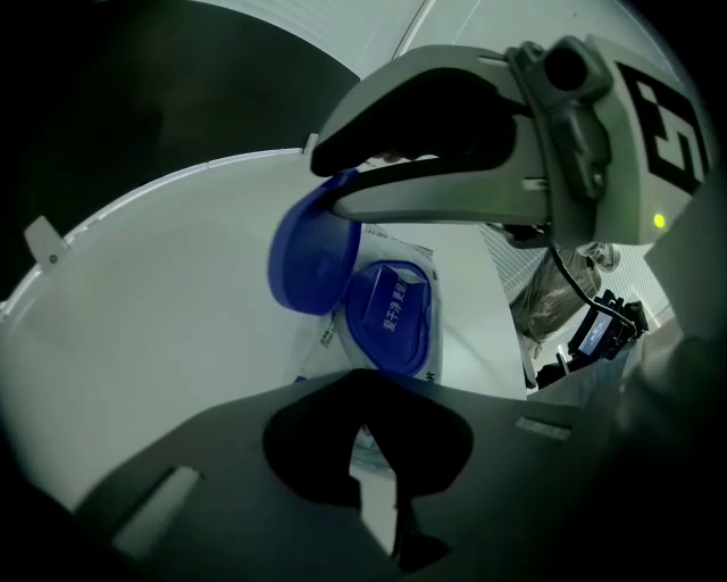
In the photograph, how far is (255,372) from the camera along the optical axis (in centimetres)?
9.5

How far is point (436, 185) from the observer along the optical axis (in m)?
0.062

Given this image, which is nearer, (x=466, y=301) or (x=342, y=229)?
(x=342, y=229)

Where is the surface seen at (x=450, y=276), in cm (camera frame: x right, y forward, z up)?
(13.5, 25.2, 1.8)

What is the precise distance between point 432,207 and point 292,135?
1.440 ft

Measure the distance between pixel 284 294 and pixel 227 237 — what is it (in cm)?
13.9

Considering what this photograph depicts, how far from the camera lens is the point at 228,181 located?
0.195 m

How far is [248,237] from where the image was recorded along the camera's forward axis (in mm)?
155

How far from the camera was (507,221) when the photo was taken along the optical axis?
0.060 metres

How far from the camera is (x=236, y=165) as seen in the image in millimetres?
229

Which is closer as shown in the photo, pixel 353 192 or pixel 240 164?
pixel 353 192

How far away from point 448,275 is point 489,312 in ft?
0.296

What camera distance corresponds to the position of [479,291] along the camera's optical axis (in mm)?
263

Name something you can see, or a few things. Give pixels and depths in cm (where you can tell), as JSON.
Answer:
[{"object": "wet wipes pack", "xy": [328, 340]}, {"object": "half-raised blue lid", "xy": [314, 256], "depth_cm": 8.3}]

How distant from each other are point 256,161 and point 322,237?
1.109 ft

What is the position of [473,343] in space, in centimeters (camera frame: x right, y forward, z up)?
(13.1, 18.1, -6.7)

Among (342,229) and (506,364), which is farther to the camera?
(506,364)

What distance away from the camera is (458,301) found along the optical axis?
0.221 meters
